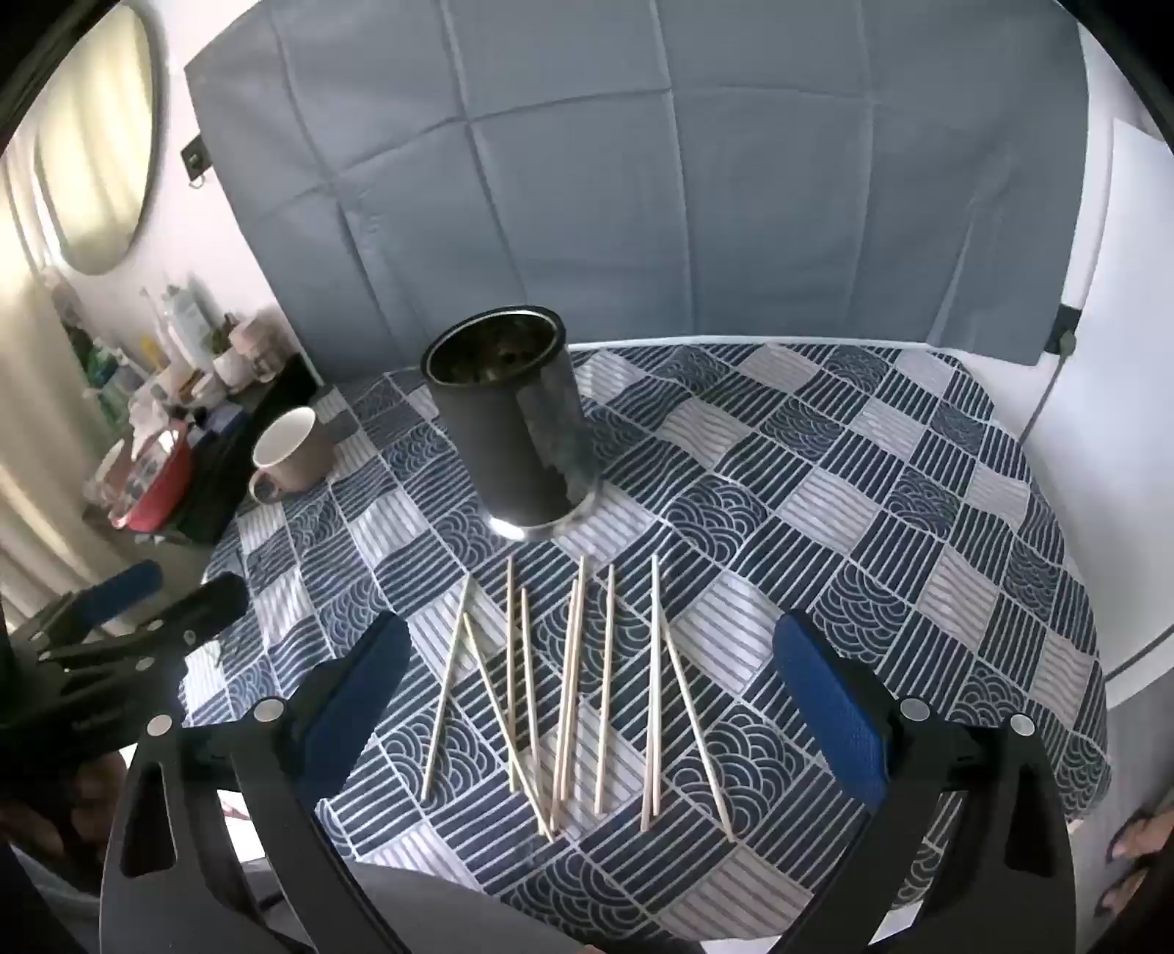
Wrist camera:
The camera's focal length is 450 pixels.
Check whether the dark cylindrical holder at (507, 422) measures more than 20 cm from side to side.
nope
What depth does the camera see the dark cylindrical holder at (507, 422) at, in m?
0.296 m, roughly.
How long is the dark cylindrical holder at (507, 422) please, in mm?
Best guess, 192 mm.
